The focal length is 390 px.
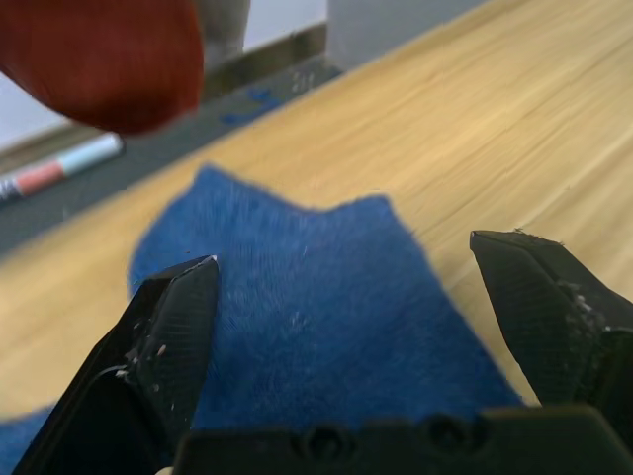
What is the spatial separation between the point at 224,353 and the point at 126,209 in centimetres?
7.2

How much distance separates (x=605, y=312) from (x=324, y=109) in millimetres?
146

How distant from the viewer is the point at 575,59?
8.14 inches

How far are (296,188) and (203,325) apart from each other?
74 millimetres

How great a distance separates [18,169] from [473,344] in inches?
40.76

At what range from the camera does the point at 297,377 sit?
9.8 cm

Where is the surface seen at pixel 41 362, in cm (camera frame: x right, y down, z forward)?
(-8.3, 3.8, 11.5)

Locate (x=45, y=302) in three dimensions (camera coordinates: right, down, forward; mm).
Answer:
(-89, 22, 125)

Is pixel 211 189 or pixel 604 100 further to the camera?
pixel 604 100

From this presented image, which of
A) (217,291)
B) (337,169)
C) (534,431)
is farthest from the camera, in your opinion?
(337,169)

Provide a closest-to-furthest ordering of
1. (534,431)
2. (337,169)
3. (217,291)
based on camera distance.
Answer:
(534,431) → (217,291) → (337,169)

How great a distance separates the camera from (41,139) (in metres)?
0.844

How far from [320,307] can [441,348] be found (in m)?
0.034

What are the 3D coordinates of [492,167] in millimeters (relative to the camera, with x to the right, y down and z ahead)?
(74, -29, 167)

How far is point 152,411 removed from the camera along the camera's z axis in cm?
6.5

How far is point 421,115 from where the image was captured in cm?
18.1

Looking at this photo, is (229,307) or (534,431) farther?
(229,307)

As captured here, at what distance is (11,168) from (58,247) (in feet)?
3.050

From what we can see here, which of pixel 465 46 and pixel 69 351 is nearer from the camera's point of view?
pixel 69 351

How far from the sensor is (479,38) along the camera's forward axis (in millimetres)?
213

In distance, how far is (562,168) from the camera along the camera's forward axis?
168mm

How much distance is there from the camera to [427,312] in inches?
4.36

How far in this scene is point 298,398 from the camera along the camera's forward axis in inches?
3.76
